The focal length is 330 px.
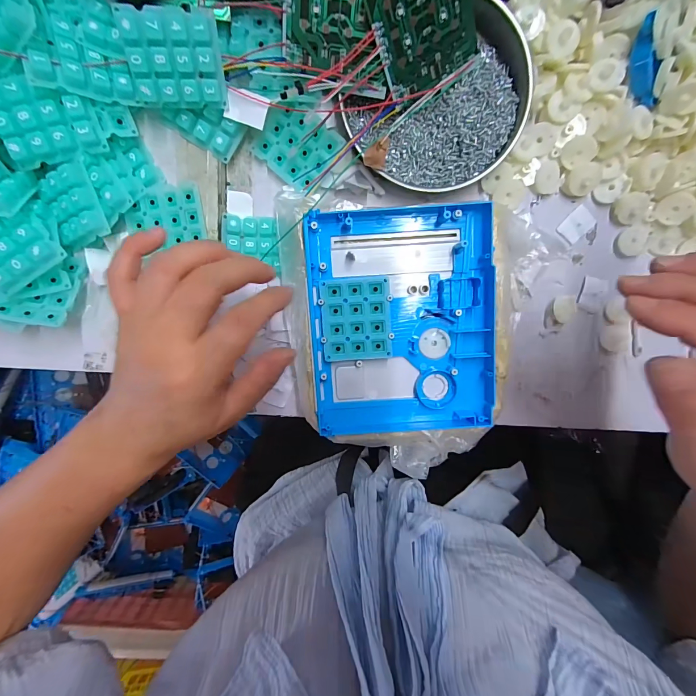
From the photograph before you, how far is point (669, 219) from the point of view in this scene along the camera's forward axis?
10.28 inches

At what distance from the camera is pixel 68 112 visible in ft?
0.698

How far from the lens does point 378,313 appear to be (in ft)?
0.797

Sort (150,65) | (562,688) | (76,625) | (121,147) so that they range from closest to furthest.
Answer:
(562,688)
(150,65)
(121,147)
(76,625)

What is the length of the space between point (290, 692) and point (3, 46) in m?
0.385

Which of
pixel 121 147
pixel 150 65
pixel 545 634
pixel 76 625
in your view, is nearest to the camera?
pixel 545 634

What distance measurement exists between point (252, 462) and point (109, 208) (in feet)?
1.884

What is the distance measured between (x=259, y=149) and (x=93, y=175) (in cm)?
11.5

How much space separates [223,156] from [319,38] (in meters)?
0.101

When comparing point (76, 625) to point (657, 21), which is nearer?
point (657, 21)

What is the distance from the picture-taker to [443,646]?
0.167 meters

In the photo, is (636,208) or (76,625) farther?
(76,625)

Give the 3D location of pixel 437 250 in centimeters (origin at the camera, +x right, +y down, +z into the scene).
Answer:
(6.7, -7.3, 24.6)

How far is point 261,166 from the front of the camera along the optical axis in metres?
0.264

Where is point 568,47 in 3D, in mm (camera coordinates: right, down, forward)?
(159, -217, 237)

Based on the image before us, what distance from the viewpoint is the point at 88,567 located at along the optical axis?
64.9 centimetres

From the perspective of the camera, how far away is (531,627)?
0.597ft

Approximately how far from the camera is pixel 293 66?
0.223 m

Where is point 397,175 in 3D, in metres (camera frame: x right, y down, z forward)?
(0.039, -0.136, 0.258)

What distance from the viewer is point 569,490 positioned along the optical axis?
0.754 meters

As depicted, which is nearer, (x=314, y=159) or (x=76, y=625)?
(x=314, y=159)

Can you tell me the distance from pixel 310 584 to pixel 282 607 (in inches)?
0.75

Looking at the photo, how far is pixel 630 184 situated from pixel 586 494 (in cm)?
73.0
